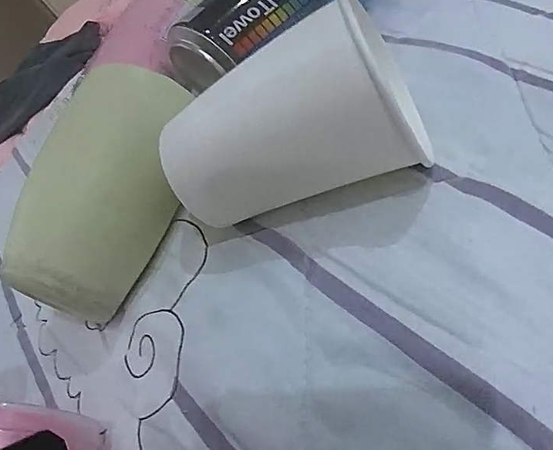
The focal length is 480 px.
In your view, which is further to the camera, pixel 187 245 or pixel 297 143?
pixel 187 245

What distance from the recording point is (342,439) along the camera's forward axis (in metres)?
0.129

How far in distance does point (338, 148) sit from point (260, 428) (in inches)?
3.70

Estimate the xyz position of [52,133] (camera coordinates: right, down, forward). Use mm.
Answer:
(-106, -49, 207)

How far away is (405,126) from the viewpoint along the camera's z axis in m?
0.140

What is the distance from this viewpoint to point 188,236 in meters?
0.215

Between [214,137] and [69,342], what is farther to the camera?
[69,342]

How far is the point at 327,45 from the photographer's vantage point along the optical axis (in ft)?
0.457

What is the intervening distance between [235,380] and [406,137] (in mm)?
98

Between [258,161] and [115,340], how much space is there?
0.343 ft

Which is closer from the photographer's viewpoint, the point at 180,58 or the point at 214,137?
the point at 214,137

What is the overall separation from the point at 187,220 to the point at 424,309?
12.2cm

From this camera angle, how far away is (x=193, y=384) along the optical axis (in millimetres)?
167

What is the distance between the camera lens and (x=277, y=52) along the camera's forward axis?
0.505ft

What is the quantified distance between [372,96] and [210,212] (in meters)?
0.076

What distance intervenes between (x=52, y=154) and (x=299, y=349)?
139 millimetres

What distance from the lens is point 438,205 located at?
162mm

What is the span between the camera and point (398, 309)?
145mm

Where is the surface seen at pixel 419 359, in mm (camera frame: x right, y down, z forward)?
(42, 39, 132)

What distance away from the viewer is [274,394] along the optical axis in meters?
0.149

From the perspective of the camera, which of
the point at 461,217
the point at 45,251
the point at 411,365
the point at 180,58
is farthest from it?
the point at 180,58

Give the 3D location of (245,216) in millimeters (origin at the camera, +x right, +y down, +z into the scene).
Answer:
(-12, -4, 186)

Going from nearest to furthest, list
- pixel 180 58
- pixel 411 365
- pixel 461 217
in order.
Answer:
1. pixel 411 365
2. pixel 461 217
3. pixel 180 58
